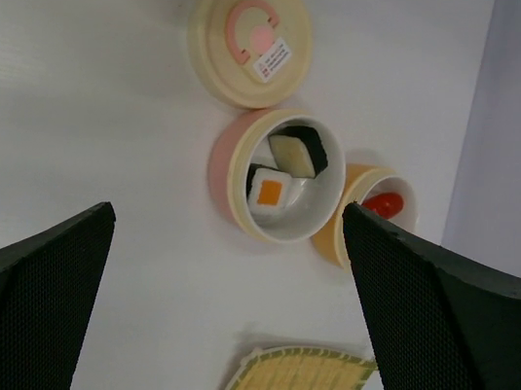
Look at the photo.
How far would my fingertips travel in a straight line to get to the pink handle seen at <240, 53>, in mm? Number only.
195
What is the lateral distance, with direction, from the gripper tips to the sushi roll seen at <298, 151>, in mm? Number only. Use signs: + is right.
57
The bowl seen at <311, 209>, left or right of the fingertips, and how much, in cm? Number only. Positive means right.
7.4
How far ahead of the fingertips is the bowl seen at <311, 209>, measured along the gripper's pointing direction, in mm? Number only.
109
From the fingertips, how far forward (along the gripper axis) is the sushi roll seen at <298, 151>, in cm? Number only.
12.9
